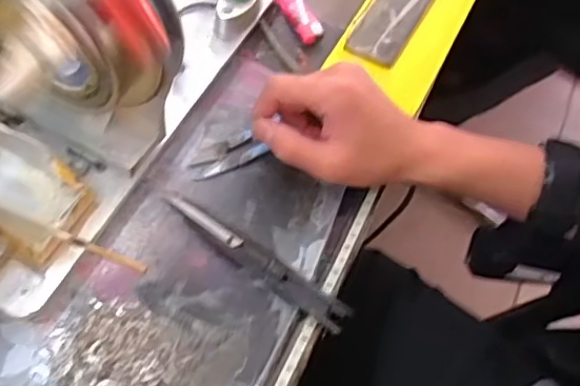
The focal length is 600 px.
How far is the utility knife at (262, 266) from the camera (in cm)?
39.5
